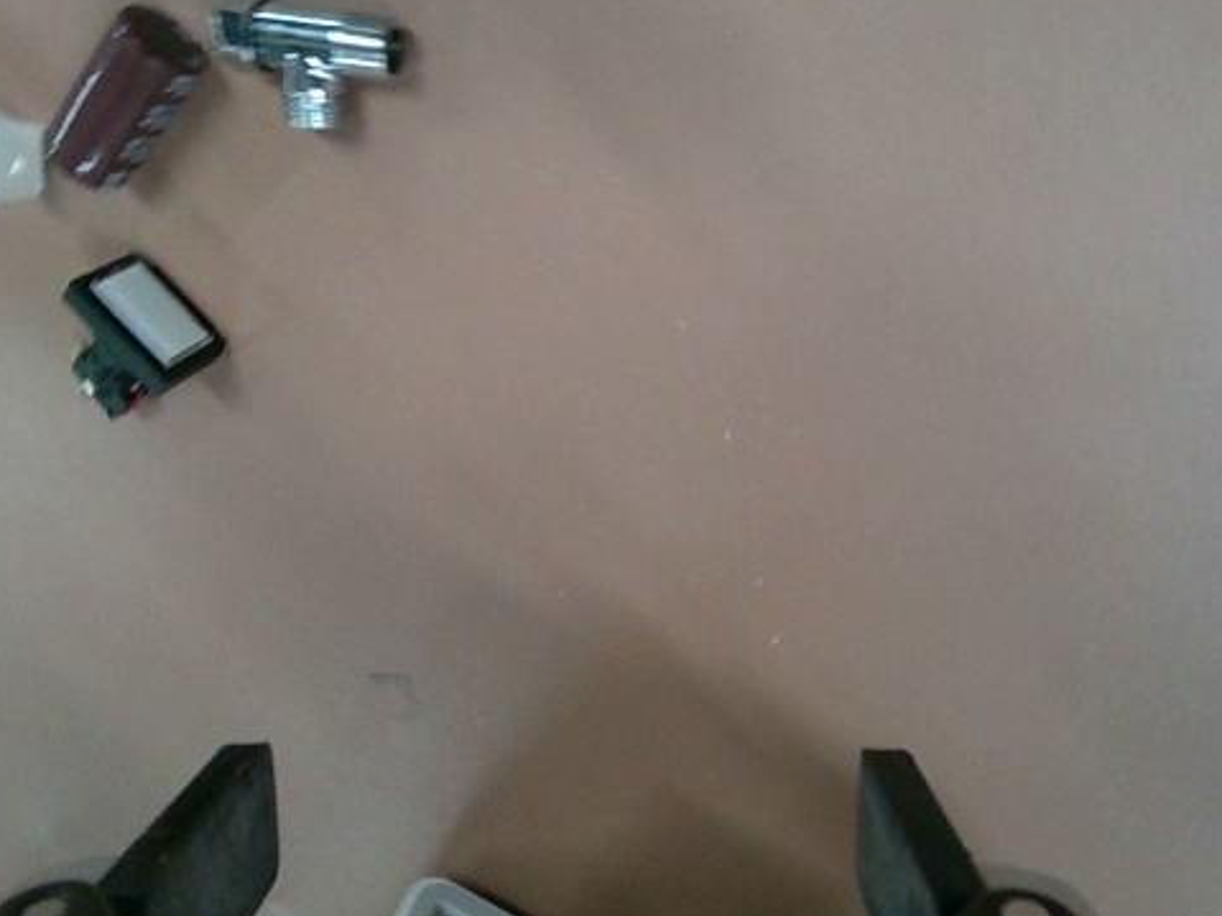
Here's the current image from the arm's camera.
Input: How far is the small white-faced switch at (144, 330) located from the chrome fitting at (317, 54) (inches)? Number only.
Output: 5
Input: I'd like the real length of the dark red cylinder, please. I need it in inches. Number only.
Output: 3
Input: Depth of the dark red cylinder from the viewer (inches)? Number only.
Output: 13
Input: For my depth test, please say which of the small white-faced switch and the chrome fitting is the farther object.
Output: small white-faced switch
